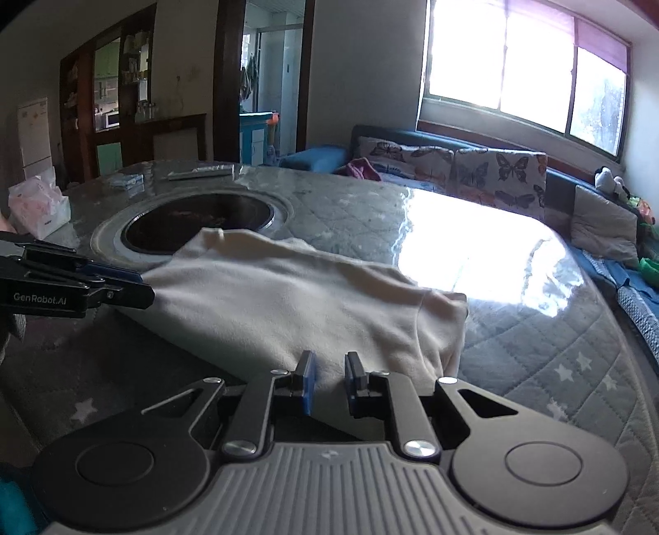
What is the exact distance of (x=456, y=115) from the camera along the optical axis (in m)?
2.13

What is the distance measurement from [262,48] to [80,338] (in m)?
4.53

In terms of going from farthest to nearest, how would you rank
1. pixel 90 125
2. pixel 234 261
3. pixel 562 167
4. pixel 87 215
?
pixel 90 125, pixel 562 167, pixel 87 215, pixel 234 261

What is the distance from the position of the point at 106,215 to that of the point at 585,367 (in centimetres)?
71.0

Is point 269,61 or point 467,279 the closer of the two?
point 467,279

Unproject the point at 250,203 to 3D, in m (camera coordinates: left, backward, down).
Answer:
(0.130, -0.485, -0.137)

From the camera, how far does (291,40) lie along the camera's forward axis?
319.8 cm

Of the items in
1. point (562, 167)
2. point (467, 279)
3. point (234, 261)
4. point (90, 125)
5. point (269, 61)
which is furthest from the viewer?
point (269, 61)

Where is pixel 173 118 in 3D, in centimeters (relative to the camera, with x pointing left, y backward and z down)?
(127.0, -199.9, -137.1)

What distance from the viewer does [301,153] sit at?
154.2 cm

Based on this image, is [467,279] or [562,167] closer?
[467,279]

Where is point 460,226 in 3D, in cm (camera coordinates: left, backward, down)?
(-21.4, -46.0, -9.6)

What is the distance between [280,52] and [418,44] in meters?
2.72

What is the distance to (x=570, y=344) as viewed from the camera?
0.23 meters

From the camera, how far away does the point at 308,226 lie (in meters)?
0.41

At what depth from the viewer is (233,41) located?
1.83 m

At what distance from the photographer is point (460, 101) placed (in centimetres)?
213.5

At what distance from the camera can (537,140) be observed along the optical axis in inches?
76.89

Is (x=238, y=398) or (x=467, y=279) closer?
(x=238, y=398)

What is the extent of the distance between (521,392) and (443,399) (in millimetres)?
161

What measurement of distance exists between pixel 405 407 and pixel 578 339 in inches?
11.51

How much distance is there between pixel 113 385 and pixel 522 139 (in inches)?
113.74

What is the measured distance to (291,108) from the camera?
12.653 feet
